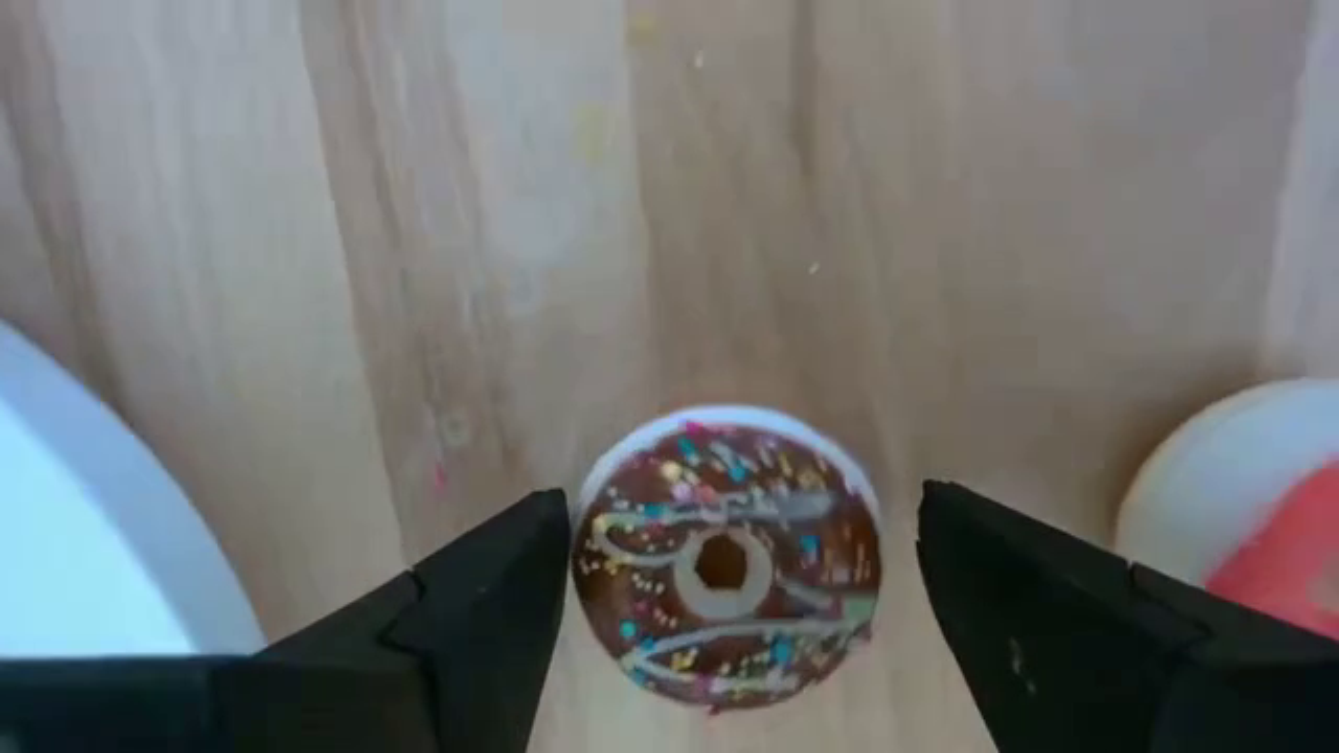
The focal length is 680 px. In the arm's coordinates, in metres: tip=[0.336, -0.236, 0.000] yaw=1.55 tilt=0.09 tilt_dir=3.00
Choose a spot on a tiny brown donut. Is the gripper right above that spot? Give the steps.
Tiny brown donut: at (724, 563)
Going straight down, the gripper lands at: (737, 501)
Gap right in the picture ≈ -0.004 m
Gap up in the picture ≈ -0.004 m
Picture right, in the arm's axes = (cos(yaw), sin(yaw)) = (cos(1.55), sin(1.55)) = (0.021, 1.000)
Picture up, in the arm's axes = (-sin(yaw), cos(yaw)) = (-1.000, 0.021)
Move = gap right × picture right + gap up × picture up = -0.004 × (0.021, 1.000) + (-0.004) × (-1.000, 0.021) = (0.004, -0.004) m
Goal = tip + move = (0.336, -0.236) + (0.004, -0.004) = (0.340, -0.240) m
Length of the move = √(0.004² + (-0.004)²) = 0.006 m
Lined up (within 0.02 m)? 0.006 < 0.02, so yes
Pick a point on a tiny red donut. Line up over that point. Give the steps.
Tiny red donut: at (1281, 549)
Going straight down, the gripper lands at: (737, 501)
Gap right in the picture ≈ 0.073 m
Gap up in the picture ≈ 0.001 m
Picture right, in the arm's axes = (cos(yaw), sin(yaw)) = (cos(1.55), sin(1.55)) = (0.021, 1.000)
Picture up, in the arm's axes = (-sin(yaw), cos(yaw)) = (-1.000, 0.021)
Move = gap right × picture right + gap up × picture up = 0.073 × (0.021, 1.000) + 0.001 × (-1.000, 0.021) = (0.001, 0.073) m
Goal = tip + move = (0.336, -0.236) + (0.001, 0.073) = (0.337, -0.163) m
Length of the move = √(0.001² + 0.073²) = 0.073 m
Lined up to begin with (within 0.02 m)? 0.073 ≥ 0.02, so no
